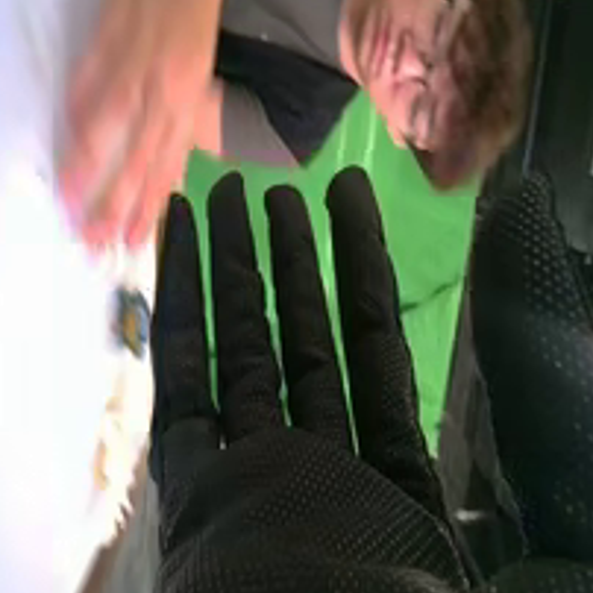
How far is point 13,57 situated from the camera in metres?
0.18

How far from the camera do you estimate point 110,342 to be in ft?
1.04

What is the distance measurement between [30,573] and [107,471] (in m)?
0.08

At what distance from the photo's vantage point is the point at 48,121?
0.702 feet

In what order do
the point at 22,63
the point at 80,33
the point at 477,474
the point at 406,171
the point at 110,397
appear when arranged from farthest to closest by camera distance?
the point at 477,474
the point at 406,171
the point at 110,397
the point at 80,33
the point at 22,63

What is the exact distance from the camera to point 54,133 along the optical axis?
22.0 cm

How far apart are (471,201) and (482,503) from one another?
1.72 meters

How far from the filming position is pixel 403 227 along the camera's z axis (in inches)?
58.69

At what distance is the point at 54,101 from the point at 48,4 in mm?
34

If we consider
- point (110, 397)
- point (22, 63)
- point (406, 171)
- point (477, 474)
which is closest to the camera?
point (22, 63)

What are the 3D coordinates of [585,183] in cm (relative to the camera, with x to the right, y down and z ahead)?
(170.5, -37.6, 196.4)

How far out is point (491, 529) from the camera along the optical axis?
8.229 feet

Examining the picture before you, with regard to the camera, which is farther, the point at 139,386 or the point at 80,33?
the point at 139,386

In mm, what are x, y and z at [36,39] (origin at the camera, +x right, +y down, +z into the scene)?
(-161, -90, 200)

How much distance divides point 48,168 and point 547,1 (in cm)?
293.9

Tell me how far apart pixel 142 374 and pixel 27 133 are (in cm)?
23.0

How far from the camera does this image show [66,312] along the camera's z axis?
9.62 inches

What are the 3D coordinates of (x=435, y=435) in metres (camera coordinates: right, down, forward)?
(0.659, 0.371, 1.579)

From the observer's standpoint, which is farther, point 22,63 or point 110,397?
point 110,397

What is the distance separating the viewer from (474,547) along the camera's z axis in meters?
2.65

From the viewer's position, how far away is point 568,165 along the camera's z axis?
2069 millimetres

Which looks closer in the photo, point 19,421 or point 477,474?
point 19,421

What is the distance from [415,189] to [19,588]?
58.93 inches
